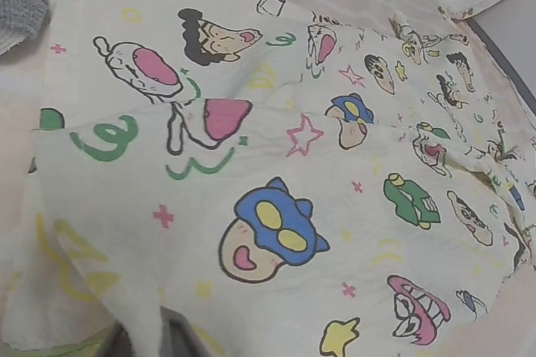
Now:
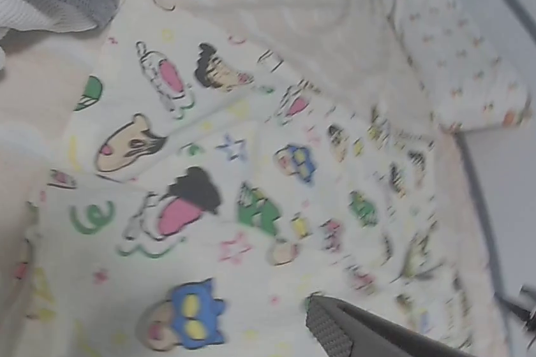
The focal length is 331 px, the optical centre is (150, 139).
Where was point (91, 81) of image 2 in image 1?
[45, 116]
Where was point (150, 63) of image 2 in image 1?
[120, 60]
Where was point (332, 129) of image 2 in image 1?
[369, 60]
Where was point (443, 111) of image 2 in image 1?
[450, 2]
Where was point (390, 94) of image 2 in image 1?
[399, 1]
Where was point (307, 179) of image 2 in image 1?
[371, 131]
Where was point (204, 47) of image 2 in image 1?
[185, 14]
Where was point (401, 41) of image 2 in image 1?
out of view
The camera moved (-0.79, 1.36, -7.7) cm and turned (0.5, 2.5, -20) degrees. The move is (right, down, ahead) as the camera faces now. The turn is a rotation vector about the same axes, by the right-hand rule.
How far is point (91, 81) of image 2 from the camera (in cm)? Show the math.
In image 1: (45, 116)
Lens distortion: small
Corrected for the turn = (45, 116) rotated by (-0.5, -2.5, 20) degrees = (43, 81)
Shift in x = 43 − 91 = -48 px
Pixels from centre = 43 − 150 = -107 px
Depth = (focal length × move right − pixels from centre × move ahead) / shift = (331 × (-0.79) − (-107) × (-7.7)) / (-48) = (-261.49 − 823.9) / (-48) = -1085.39 / (-48) = 22.6 cm
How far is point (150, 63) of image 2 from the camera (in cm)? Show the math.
In image 1: (120, 60)
Lens distortion: small
Corrected for the turn = (120, 60) rotated by (-0.5, -2.5, 20) degrees = (134, 55)
Shift in x = 134 − 150 = -16 px
Pixels from centre = 134 − 150 = -16 px
Depth = (focal length × move right − pixels from centre × move ahead) / shift = (331 × (-0.79) − (-16) × (-7.7)) / (-16) = (-261.49 − 123.2) / (-16) = -384.69 / (-16) = 24.0 cm
